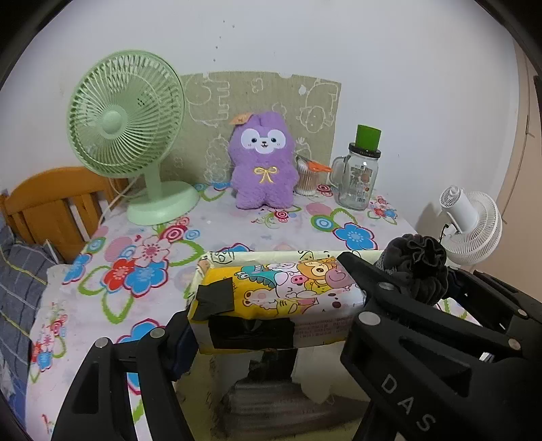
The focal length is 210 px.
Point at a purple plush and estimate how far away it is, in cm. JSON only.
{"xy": [260, 149], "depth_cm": 38.0}
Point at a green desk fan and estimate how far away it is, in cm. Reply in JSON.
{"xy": [127, 106], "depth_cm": 19.1}
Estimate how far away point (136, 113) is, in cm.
20.4
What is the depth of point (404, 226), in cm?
40.7
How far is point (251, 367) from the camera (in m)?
0.137
